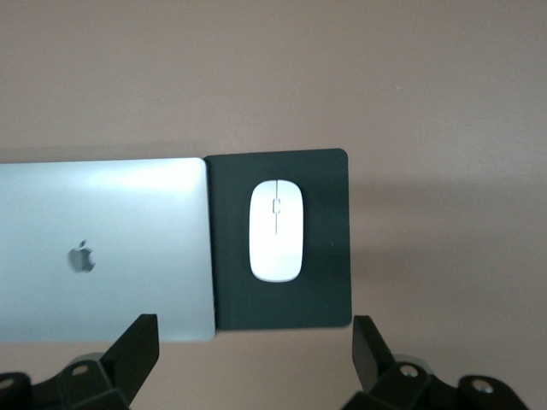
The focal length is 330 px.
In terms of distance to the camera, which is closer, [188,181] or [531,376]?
[188,181]

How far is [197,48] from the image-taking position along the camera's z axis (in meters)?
0.357

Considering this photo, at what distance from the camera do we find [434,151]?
0.363 metres

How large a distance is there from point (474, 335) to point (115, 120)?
18.97 inches

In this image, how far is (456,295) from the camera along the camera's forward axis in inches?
15.02

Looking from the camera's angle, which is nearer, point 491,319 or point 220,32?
point 220,32

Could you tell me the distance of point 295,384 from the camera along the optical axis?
1.307 feet

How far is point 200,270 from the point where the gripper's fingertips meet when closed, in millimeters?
225

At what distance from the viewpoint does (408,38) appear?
0.350 meters

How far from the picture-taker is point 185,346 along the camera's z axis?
1.299ft

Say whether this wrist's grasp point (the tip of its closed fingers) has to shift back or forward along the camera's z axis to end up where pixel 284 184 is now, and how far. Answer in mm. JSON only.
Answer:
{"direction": "forward", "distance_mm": 198}

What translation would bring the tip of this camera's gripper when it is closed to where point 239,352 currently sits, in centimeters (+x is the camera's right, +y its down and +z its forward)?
(-3.3, 11.0, 23.1)

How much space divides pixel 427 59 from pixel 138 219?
0.362 m

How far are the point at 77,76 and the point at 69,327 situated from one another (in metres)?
0.291

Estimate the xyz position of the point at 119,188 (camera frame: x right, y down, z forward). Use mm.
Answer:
(-175, -23, 367)

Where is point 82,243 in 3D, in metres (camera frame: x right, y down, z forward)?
(-0.222, 0.040, 0.376)

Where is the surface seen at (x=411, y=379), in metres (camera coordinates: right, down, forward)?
(0.041, 0.052, 0.101)

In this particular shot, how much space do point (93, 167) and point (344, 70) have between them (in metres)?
0.295

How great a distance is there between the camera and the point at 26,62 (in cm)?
36.2

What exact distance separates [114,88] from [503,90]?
1.394ft

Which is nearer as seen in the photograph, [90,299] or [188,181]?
[188,181]

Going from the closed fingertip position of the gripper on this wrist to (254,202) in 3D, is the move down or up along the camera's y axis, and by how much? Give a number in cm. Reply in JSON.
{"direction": "up", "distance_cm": 7.0}

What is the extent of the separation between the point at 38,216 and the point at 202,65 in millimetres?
253

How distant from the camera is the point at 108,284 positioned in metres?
0.382

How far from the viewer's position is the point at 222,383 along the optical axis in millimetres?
400
